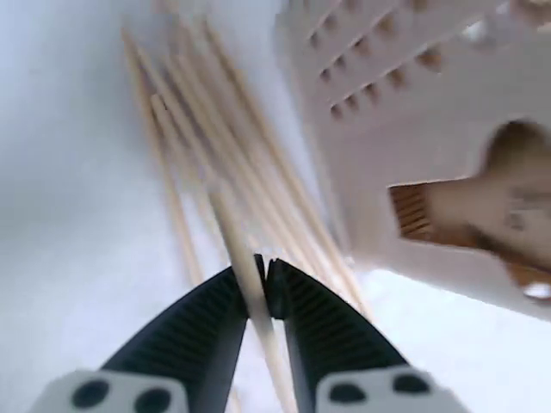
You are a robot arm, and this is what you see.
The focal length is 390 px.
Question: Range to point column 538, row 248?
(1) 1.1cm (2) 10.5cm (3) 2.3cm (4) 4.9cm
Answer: (2)

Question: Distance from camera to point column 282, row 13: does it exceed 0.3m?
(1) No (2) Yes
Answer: (1)

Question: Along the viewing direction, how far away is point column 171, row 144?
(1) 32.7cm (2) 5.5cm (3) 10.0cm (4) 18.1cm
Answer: (4)

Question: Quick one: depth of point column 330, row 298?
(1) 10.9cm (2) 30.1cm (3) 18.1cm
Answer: (1)

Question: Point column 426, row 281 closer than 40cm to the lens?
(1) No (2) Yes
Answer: (2)

